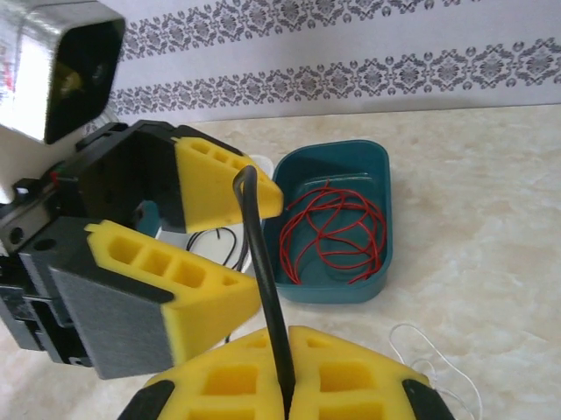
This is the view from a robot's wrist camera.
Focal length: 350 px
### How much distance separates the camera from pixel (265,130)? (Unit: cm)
About 71.4 cm.

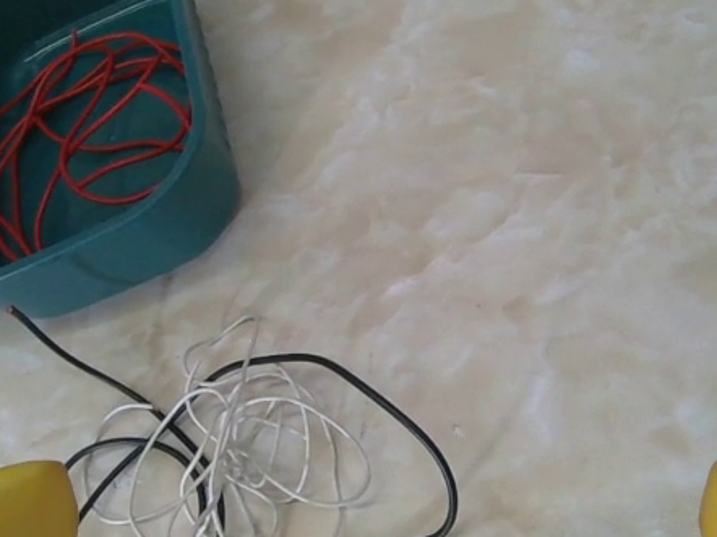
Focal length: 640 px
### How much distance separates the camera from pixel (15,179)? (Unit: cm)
About 38.1 cm.

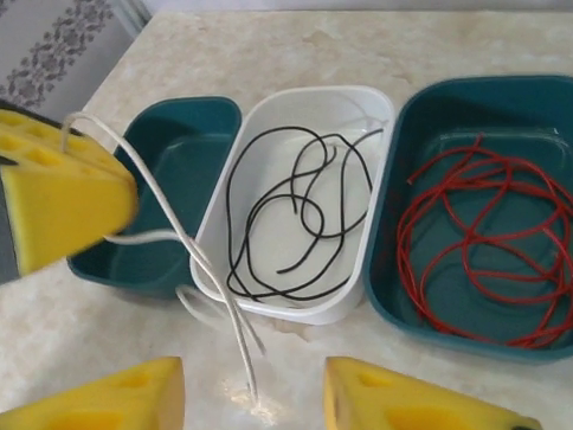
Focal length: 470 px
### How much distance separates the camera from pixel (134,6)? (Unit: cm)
About 82.6 cm.

